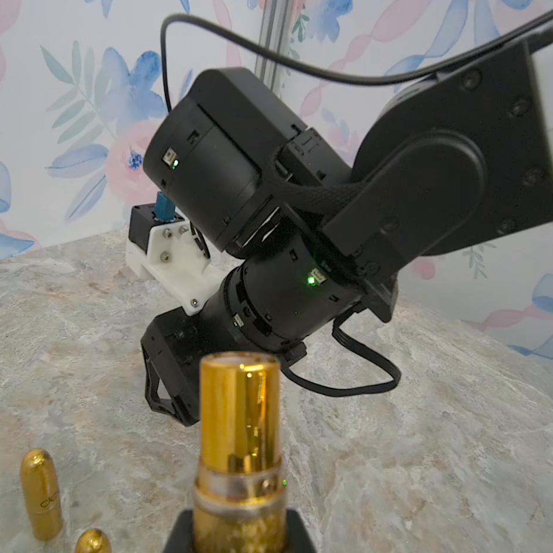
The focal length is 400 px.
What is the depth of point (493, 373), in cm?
47.5
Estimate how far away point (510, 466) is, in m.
0.371
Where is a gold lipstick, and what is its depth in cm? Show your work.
Location: (238, 494)
Opposite edges: (195, 500), (285, 500)
Size in the image = 285 - 195 = 90 px
Actual size ≈ 1.6 cm
Depth = focal length × actual size / size in the image = 400 × 1.6 / 90 = 7.1 cm
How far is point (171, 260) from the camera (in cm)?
28.3
